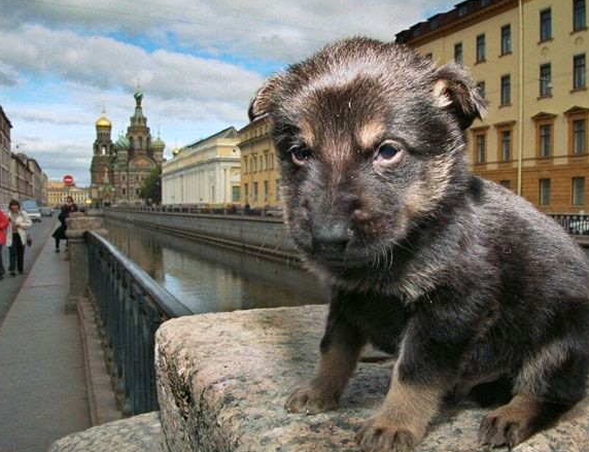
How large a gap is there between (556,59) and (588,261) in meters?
36.6

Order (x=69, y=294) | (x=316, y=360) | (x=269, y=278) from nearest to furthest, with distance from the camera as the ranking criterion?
(x=316, y=360)
(x=69, y=294)
(x=269, y=278)

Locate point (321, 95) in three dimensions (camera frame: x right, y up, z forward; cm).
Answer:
(8, 37, 162)

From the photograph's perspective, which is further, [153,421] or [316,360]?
[153,421]

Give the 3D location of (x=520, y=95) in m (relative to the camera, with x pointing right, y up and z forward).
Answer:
(14.38, 8.31, 35.61)

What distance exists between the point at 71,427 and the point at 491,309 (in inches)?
171

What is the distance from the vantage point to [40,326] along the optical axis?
8.49 metres

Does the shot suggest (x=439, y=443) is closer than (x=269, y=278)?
Yes

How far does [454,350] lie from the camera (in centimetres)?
153

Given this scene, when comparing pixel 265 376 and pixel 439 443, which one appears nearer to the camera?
pixel 439 443

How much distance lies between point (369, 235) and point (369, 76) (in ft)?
1.59

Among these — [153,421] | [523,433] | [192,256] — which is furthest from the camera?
[192,256]

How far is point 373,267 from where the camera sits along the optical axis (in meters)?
1.59

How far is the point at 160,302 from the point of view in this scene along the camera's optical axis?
325 centimetres

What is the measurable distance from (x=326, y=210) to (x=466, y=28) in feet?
140

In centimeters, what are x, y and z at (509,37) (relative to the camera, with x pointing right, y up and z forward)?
(1421, 1246, 3716)

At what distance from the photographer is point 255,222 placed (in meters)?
40.9

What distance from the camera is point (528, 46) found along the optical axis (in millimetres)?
35601

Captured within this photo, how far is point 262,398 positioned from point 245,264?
34348 millimetres

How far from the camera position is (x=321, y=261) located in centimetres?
162

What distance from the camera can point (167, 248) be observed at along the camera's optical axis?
47.7 meters

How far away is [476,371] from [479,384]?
0.67ft

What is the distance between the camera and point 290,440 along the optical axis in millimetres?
1558
